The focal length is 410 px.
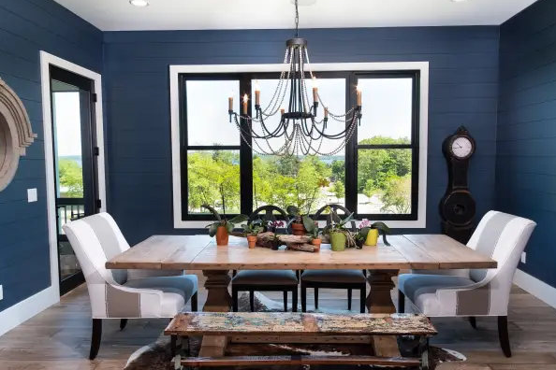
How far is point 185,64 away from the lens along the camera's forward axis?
458cm

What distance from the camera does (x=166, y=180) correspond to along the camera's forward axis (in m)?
4.68

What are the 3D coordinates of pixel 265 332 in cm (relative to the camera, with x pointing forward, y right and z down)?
(211, -6, 75)

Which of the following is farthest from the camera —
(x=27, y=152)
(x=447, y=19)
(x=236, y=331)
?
(x=447, y=19)

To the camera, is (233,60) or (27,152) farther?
(233,60)

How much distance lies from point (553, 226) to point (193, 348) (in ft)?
10.2

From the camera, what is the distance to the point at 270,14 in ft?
13.3

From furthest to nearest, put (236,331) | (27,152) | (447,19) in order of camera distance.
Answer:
1. (447,19)
2. (27,152)
3. (236,331)

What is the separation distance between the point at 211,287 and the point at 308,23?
297cm

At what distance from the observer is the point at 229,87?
4.69 metres

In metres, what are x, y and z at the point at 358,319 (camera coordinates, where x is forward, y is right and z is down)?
(2.25, 0.44, 0.73)

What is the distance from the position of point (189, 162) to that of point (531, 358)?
144 inches

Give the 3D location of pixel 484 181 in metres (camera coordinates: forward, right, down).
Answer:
(4.55, 2.29, -0.04)

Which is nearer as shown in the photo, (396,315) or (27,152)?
(396,315)

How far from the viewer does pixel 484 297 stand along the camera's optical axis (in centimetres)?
250

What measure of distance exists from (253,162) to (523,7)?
3.11 m

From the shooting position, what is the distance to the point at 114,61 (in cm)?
463

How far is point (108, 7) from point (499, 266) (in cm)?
389

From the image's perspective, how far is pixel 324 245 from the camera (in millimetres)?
2856

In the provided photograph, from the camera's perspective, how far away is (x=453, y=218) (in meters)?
4.39

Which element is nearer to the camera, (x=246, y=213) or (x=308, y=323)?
(x=308, y=323)

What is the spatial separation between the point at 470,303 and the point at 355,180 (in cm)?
231

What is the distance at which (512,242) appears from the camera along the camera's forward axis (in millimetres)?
2494
